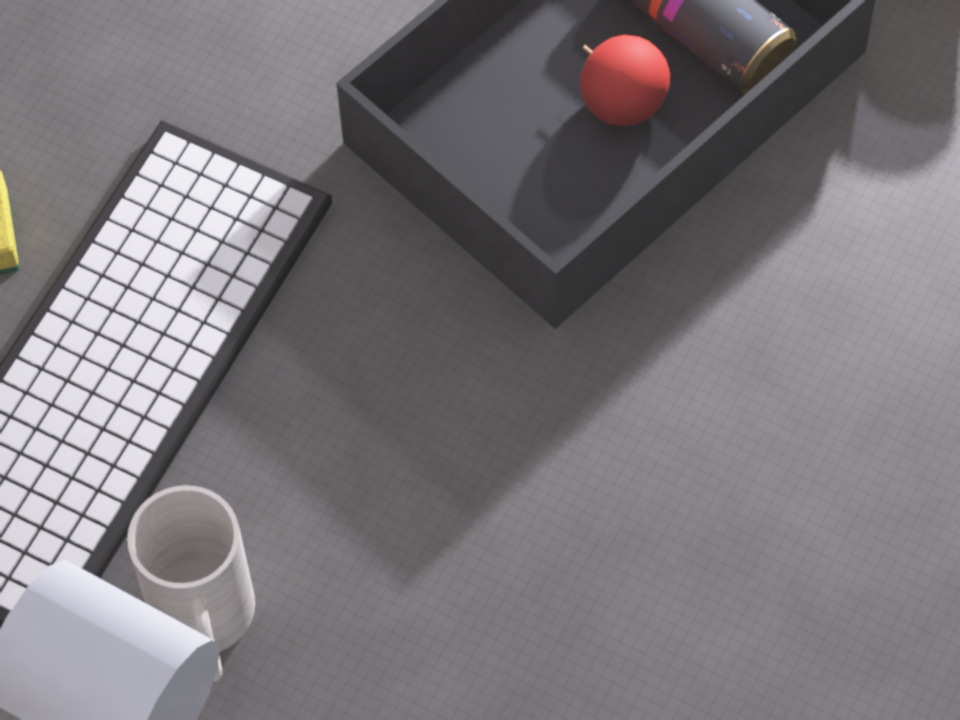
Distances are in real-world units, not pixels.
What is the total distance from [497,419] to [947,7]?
43.8 cm

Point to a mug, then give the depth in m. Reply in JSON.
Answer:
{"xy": [190, 552], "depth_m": 1.790}

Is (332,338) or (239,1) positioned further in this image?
(239,1)

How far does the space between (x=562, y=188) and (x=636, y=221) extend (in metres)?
0.084

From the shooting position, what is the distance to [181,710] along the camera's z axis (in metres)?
1.297

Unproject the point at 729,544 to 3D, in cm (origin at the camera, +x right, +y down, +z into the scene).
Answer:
(15.5, 11.5, 180.4)

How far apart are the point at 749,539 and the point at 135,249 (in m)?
0.441

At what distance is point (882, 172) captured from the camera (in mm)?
1924

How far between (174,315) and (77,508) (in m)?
0.147

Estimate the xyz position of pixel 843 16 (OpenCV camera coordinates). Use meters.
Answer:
(0.237, -0.224, 1.892)

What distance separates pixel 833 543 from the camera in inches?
71.00

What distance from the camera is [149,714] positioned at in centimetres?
125.7

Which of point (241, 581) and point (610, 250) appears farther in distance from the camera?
point (610, 250)

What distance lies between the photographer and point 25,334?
1864 mm

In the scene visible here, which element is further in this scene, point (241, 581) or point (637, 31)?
point (637, 31)

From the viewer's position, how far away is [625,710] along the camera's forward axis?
1756 mm

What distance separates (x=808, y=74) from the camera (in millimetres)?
1911

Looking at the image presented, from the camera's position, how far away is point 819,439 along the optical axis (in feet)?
6.024
